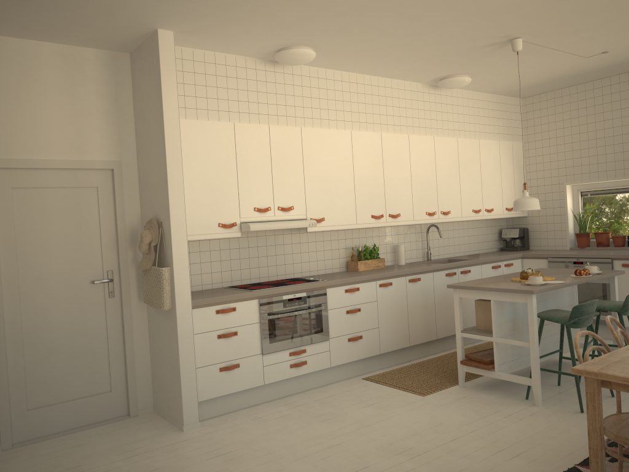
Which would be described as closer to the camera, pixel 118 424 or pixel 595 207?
pixel 118 424

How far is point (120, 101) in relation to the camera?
4.32 m

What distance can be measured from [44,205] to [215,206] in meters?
1.25

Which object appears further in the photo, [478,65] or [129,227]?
[478,65]

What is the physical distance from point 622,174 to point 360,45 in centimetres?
359

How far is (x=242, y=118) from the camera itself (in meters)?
4.61

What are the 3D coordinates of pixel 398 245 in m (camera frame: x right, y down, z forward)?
(0.93, 0.15, 5.98)

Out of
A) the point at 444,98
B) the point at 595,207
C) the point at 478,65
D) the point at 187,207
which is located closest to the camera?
the point at 187,207

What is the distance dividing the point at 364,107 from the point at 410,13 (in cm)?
159

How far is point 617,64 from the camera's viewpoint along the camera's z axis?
5.66m

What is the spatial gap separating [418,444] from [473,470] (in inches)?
18.4

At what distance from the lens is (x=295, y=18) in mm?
3861

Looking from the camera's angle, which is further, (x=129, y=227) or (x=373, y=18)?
(x=129, y=227)

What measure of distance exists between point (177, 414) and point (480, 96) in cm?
493

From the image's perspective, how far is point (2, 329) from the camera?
12.4 feet

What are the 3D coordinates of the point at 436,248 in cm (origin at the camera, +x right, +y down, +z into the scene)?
(146, 20, 650)

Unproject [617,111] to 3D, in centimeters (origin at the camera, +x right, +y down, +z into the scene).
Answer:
(341, -136, 614)

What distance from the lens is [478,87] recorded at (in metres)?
6.31

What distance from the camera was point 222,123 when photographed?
14.7ft

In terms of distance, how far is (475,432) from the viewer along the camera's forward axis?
3599mm

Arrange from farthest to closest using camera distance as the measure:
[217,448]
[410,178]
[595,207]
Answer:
[595,207]
[410,178]
[217,448]

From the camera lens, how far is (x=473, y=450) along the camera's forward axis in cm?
332

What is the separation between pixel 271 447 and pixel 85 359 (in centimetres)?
164
